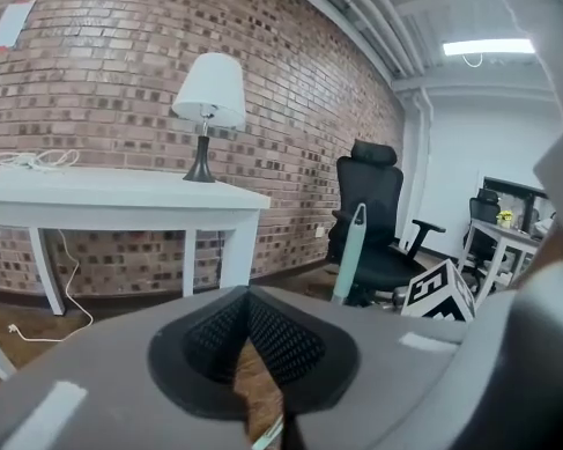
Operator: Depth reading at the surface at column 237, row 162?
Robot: 0.888 metres
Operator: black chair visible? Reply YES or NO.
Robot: YES
